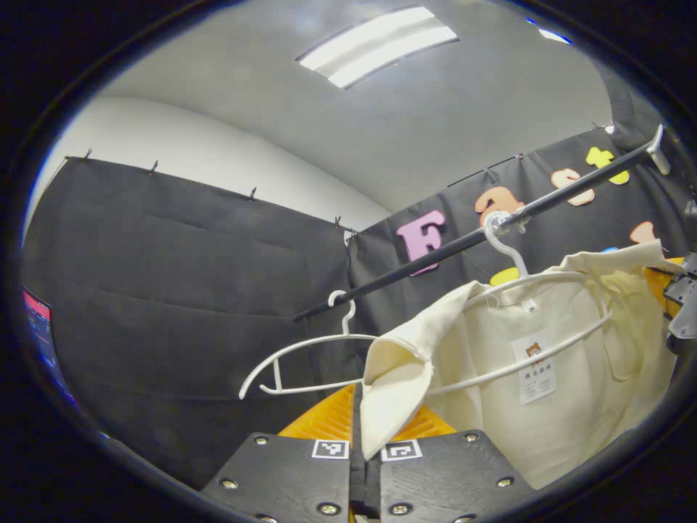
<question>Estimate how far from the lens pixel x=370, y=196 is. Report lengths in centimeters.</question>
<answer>283.8 cm.</answer>
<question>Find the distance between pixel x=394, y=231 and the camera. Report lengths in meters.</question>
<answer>1.348 m.</answer>
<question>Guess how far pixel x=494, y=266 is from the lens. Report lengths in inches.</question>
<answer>32.8 in.</answer>
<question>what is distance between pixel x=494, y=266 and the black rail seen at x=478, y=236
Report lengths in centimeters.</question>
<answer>72.0 cm.</answer>
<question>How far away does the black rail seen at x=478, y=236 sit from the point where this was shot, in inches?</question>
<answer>10.5 in.</answer>
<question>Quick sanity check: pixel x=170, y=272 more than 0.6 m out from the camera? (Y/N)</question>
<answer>Y.</answer>
